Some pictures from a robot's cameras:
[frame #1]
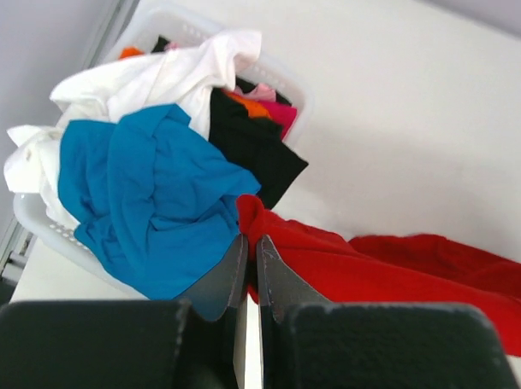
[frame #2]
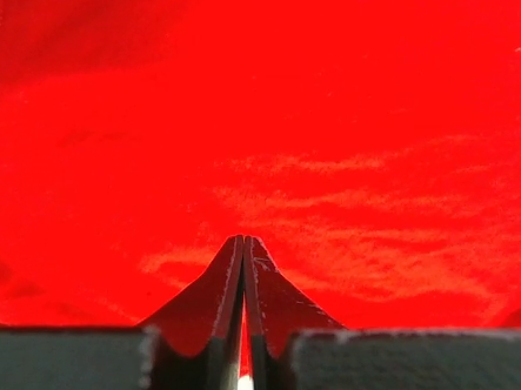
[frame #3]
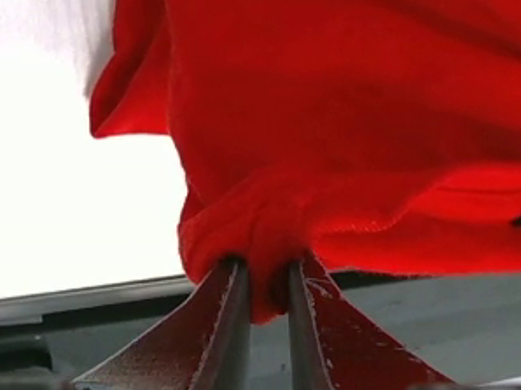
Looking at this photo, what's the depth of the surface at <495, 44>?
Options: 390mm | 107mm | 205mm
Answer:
205mm
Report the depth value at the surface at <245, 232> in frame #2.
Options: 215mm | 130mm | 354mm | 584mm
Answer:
215mm
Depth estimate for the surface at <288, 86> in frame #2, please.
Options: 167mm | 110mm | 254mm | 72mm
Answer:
167mm
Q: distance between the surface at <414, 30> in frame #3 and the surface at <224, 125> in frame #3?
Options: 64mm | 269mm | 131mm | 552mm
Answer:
64mm
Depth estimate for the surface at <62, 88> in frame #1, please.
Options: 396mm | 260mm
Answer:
396mm
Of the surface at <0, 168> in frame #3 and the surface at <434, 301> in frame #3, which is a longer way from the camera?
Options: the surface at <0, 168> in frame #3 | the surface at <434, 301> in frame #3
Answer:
the surface at <434, 301> in frame #3
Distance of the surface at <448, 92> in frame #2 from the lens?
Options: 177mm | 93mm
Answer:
177mm
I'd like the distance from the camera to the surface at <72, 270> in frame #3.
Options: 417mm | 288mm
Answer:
288mm
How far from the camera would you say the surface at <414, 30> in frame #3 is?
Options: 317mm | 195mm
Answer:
195mm
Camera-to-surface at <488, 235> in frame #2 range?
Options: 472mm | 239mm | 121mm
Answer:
239mm
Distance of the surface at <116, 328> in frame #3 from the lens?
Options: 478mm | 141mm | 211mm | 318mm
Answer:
318mm
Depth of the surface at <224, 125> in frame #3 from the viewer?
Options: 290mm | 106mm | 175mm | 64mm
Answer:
175mm
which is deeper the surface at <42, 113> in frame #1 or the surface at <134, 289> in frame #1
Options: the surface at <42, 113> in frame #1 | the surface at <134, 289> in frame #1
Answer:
the surface at <42, 113> in frame #1
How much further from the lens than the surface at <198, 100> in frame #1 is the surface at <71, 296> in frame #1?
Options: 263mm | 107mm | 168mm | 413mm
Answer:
107mm
